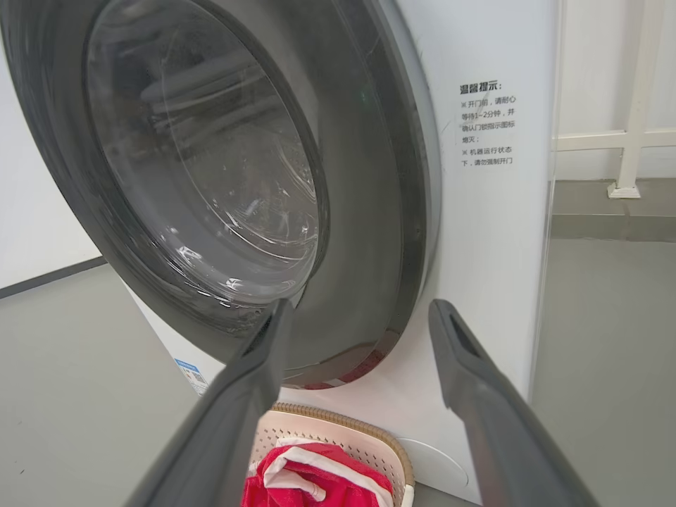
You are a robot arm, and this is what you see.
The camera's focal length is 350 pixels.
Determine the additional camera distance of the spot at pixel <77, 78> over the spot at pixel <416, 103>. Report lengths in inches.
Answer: 6.2 inches
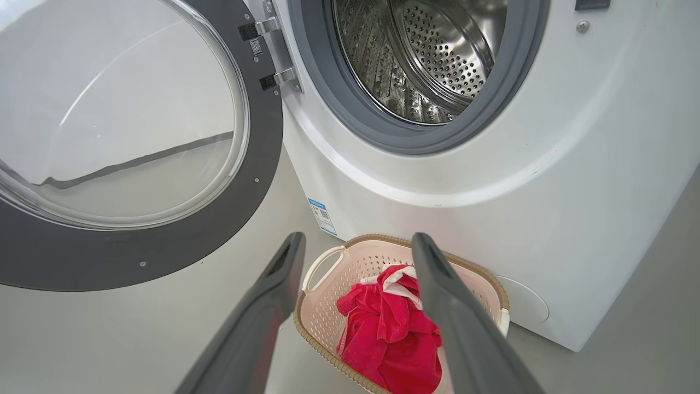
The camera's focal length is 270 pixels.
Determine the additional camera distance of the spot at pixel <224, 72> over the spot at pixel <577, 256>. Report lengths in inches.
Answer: 4.5 inches
